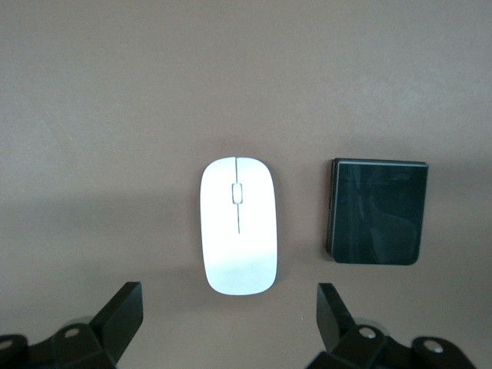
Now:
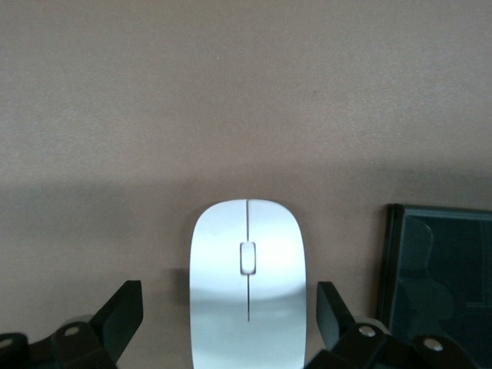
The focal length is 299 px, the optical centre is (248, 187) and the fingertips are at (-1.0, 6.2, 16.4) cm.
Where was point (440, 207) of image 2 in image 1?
[363, 159]
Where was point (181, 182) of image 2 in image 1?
[191, 149]
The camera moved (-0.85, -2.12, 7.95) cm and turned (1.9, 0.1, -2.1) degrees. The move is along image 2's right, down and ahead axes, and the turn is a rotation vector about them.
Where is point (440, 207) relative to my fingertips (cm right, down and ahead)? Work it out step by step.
In image 1: (363, 159)
Lens distortion: small
Without the rotation = (363, 159) rotated by (-1.9, -0.1, 2.1) degrees = (363, 173)
Disparity in x = 363 - 440 = -77 px
Pixels from centre = 363 - 248 = 115 px
Depth = (focal length · move right - pixels from centre · move ahead) / disparity = (299 · (-0.85) - 115 · 7.95) / (-77) = (-254.15 - 914.25) / (-77) = -1168.4 / (-77) = 15.2 cm
Right of the camera = (x - centre x) · depth / focal length = (440 - 248) · 15.2 / 299 = 9.8 cm
Down from the camera = (y - centre y) · depth / focal length = (207 - 187) · 15.2 / 299 = 1.0 cm
From the fingertips = (right, down, depth) - fingertips = (9.8, 1.0, 15.2) - (-1.0, 6.2, 16.4) = (10.8, -5.2, -1.2) cm
Between the fingers? no
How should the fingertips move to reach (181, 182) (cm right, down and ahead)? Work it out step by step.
In image 1: (191, 149)
Lens distortion: small
Without the rotation = (191, 149) rotated by (-1.9, -0.1, 2.1) degrees = (192, 157)
Disparity in y = 157 - 182 = -25 px
Pixels from centre = 157 - 187 = -30 px
Depth = (focal length · move down - pixels from centre · move ahead) / disparity = (299 · (-2.12) - (-30) · 7.95) / (-25) = (-633.88 - (-238.5)) / (-25) = -395.38 / (-25) = 15.8 cm
Right of the camera = (x - centre x) · depth / focal length = (181 - 248) · 15.8 / 299 = -3.5 cm
Down from the camera = (y - centre y) · depth / focal length = (182 - 187) · 15.8 / 299 = -0.3 cm
From the fingertips = (right, down, depth) - fingertips = (-3.5, -0.3, 15.8) - (-1.0, 6.2, 16.4) = (-2.5, -6.5, -0.6) cm
Between the fingers? no
